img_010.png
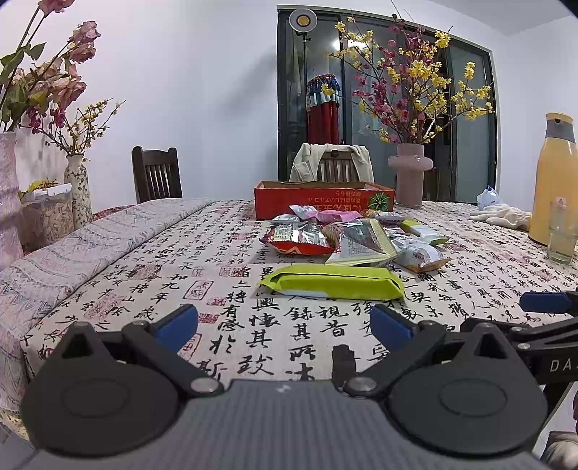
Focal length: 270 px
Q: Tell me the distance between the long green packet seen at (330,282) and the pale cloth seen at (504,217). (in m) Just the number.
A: 0.621
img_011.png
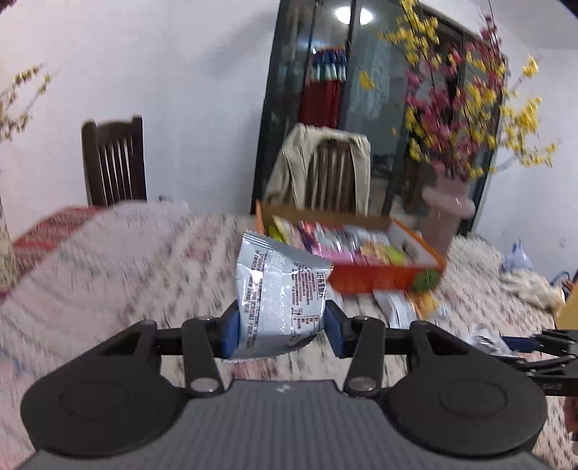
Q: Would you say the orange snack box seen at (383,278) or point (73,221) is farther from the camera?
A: point (73,221)
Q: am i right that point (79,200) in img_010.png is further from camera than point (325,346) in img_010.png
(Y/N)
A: Y.
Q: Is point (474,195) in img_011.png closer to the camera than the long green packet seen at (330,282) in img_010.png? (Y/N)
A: N.
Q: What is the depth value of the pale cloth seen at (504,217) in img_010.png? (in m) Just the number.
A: 0.545
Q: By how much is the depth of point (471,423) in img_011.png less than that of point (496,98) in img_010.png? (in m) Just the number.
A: 1.871
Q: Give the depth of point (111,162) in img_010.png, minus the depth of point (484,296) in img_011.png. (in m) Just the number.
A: 0.341
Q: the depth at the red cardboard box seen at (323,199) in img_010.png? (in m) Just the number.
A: 0.588
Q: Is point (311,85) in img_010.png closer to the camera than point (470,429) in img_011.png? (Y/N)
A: N.
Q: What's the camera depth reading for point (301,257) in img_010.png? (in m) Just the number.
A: 0.371
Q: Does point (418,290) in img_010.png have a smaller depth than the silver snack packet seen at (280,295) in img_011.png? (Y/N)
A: N.
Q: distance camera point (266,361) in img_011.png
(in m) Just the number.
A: 0.280
